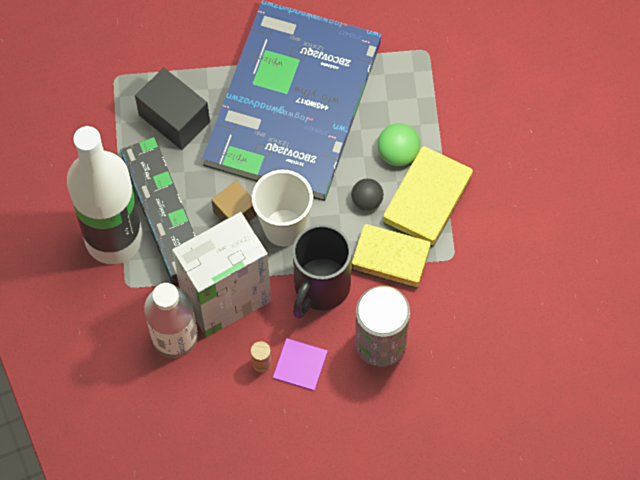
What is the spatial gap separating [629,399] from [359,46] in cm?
59.7

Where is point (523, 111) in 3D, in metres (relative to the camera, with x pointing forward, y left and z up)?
(2.649, -0.273, 0.173)

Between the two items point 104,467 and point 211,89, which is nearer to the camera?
point 104,467

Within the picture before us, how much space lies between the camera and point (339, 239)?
2.482m

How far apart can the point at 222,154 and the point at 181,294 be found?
25.6cm

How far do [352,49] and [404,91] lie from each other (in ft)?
0.296

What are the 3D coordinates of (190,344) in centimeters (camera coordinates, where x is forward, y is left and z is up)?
(250.0, 16.4, -13.2)

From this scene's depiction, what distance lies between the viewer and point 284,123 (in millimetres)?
2618

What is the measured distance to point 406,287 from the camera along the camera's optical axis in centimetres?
255.3

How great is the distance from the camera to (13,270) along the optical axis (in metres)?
2.567

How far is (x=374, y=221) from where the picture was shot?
2.588 metres

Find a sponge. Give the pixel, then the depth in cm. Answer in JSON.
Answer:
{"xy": [390, 256], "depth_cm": 253.9}

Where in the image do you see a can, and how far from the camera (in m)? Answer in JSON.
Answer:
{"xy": [382, 326], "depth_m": 2.403}

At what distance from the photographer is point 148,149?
258.8 centimetres

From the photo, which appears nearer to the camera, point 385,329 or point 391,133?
point 385,329

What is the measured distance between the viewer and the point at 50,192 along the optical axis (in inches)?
102.72

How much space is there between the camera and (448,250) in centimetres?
257.2

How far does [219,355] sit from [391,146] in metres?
0.353
